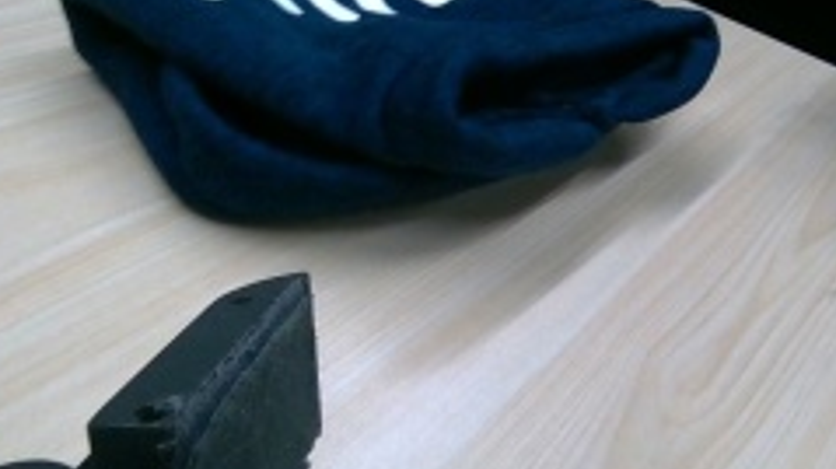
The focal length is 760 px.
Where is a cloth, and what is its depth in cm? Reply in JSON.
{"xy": [365, 54], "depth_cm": 23.0}
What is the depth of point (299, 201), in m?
0.216
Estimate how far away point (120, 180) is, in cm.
23.5
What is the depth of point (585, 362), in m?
0.218
